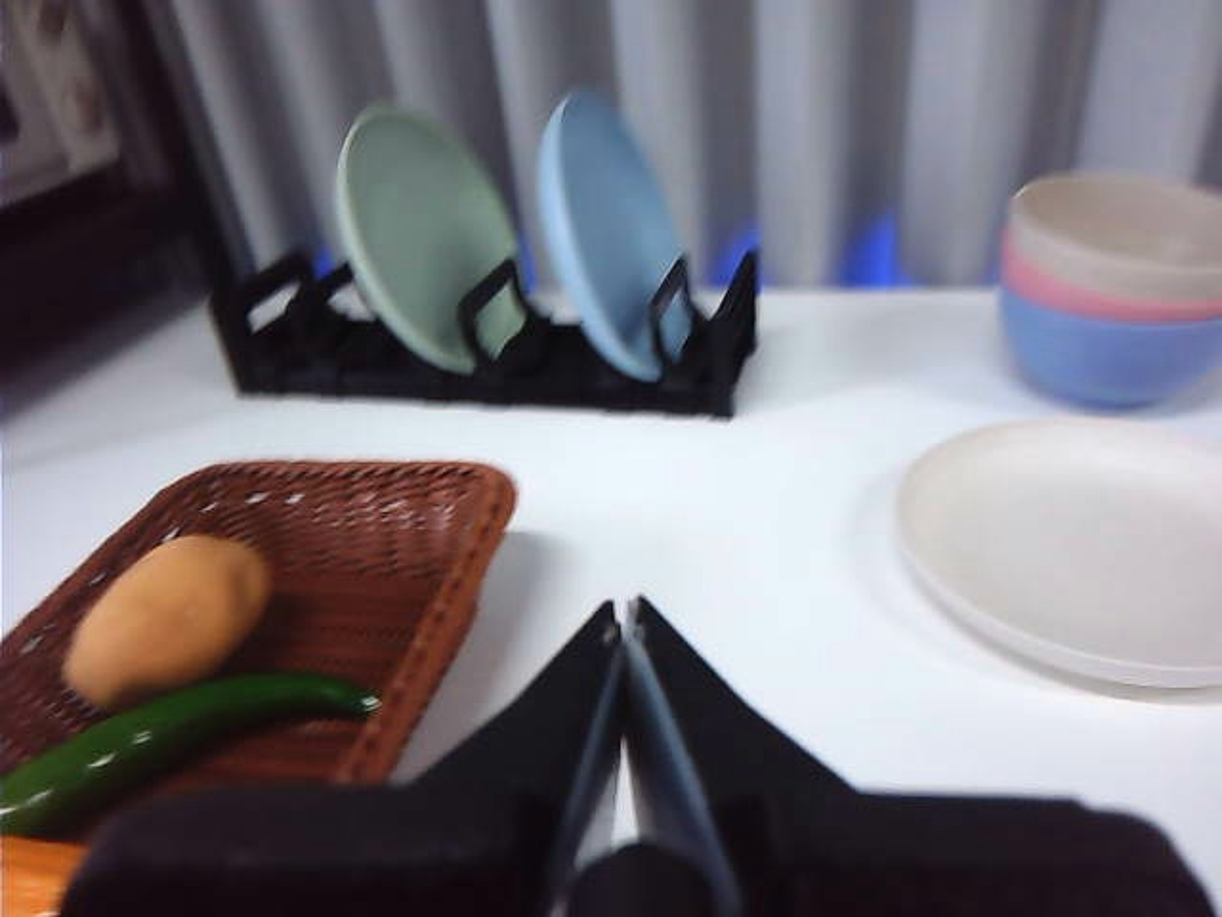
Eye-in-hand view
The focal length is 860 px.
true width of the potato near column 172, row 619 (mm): 56
